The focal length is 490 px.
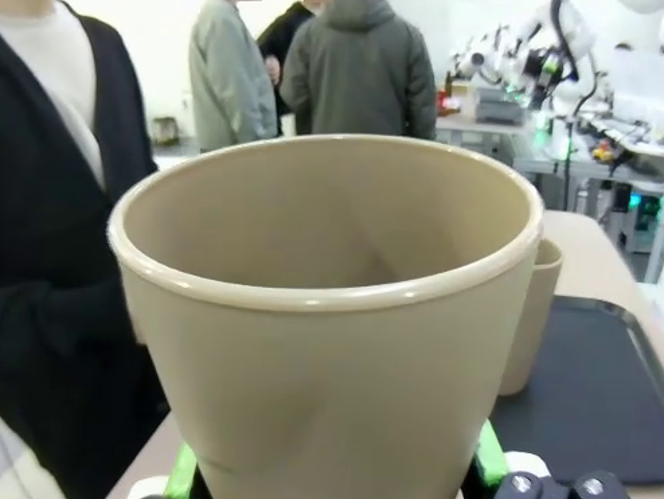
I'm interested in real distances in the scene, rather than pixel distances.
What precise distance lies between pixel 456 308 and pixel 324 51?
1.58 metres

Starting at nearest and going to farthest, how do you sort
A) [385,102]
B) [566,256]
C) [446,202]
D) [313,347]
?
[313,347] < [446,202] < [566,256] < [385,102]

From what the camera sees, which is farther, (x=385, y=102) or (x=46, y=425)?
(x=385, y=102)

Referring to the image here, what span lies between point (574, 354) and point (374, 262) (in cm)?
52.6

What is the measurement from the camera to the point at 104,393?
1.863ft

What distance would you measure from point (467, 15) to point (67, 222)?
4237 mm

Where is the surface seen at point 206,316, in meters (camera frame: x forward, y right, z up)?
(0.061, -0.016, -0.009)

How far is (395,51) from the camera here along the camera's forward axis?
1482 millimetres

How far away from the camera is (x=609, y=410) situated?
1.490 feet

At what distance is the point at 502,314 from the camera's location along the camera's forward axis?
7.0 centimetres

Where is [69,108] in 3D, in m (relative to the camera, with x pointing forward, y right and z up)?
(0.515, -0.315, 0.174)

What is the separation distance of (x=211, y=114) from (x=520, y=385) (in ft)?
5.25

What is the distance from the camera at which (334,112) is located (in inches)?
62.02

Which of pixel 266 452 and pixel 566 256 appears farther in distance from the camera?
pixel 566 256

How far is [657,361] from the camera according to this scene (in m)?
0.51

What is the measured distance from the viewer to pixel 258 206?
0.386 ft

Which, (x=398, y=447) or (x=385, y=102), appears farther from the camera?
(x=385, y=102)

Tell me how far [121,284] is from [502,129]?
1904 mm

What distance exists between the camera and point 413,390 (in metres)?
0.07

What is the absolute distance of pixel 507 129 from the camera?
6.715 feet

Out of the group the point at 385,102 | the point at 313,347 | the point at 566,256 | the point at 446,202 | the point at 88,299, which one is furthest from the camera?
the point at 385,102

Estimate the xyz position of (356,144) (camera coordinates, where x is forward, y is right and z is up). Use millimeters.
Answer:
(117, 6, 26)

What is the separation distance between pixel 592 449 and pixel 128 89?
73.5cm
